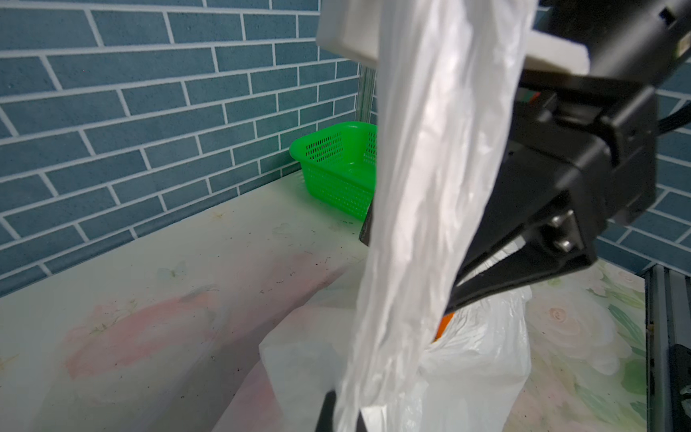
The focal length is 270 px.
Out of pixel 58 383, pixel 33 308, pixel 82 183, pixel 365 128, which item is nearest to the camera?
pixel 58 383

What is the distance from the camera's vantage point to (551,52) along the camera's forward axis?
0.10 metres

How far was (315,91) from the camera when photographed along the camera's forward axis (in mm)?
691

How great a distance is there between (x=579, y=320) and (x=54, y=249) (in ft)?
2.70

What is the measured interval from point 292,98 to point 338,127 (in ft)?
0.41

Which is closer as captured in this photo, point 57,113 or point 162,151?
point 57,113

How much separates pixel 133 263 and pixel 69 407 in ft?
0.67

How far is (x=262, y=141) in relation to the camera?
62.1cm

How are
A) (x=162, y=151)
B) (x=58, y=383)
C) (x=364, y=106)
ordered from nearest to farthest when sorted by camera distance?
(x=58, y=383) → (x=162, y=151) → (x=364, y=106)

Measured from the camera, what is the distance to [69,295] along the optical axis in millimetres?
363

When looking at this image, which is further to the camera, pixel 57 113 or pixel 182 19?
pixel 182 19

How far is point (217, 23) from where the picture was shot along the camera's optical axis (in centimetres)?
46.8

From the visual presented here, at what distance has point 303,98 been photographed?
66.9cm

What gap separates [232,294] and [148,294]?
12.1cm

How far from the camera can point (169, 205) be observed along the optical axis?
1.669 feet

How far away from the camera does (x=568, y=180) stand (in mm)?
76

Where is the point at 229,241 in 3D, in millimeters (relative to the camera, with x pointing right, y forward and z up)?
(-211, 476, -46)

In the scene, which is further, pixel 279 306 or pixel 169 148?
pixel 169 148

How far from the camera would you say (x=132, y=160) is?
1.432 ft

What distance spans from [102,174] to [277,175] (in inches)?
13.69

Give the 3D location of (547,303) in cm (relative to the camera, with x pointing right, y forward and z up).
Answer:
(33.2, 43.7, -13.6)

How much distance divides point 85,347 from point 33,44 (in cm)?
33.9

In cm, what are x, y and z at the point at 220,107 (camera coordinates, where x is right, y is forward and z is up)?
(-23.6, 51.9, 18.5)
